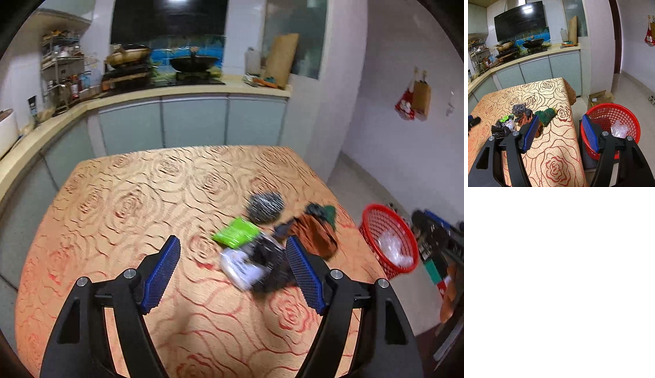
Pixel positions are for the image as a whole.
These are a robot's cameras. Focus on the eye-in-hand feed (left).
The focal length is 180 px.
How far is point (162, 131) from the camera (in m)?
0.890
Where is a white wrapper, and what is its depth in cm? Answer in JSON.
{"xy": [242, 266], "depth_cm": 19.7}
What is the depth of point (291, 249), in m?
0.105
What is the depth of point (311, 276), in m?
0.074
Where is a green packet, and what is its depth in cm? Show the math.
Pixel: (236, 232)
Endpoints: (223, 245), (252, 223)
Size in pixels = sqrt((252 - 223)^2 + (245 - 223)^2) = 36 px
Physical size ≈ 4.9 cm
Distance from the camera = focal length * physical size / size in pixels = 180 * 4.9 / 36 = 24.5 cm
